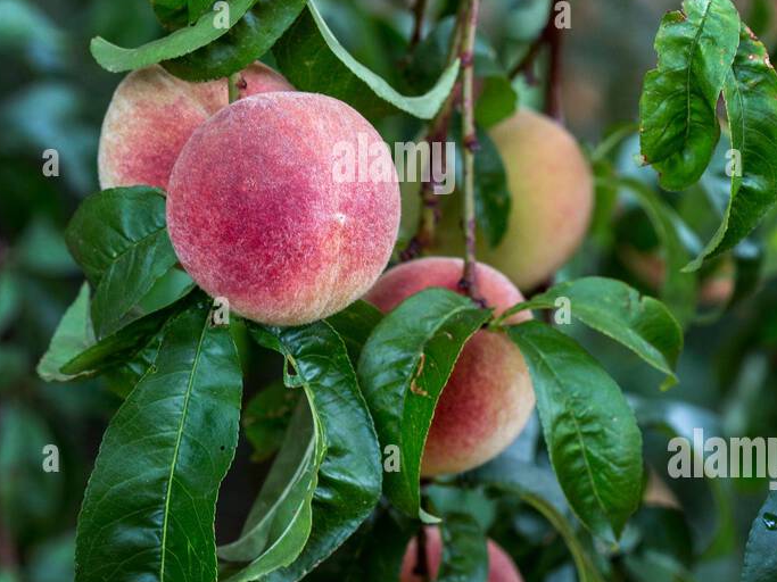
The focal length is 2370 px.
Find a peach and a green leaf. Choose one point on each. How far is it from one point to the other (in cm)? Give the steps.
Peach: at (284, 206), depth ≈ 69.7 cm
Green leaf: at (160, 516), depth ≈ 70.5 cm
Gap across the image ≈ 9.9 cm
Depth gap = 70.5 - 69.7 = 0.8 cm
Straight-line distance = √(gap across the image² + depth gap²) = √(9.9² + 0.8²) = 9.9 cm
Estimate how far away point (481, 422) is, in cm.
79.4
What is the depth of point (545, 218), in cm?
92.3
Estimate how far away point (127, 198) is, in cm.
74.5
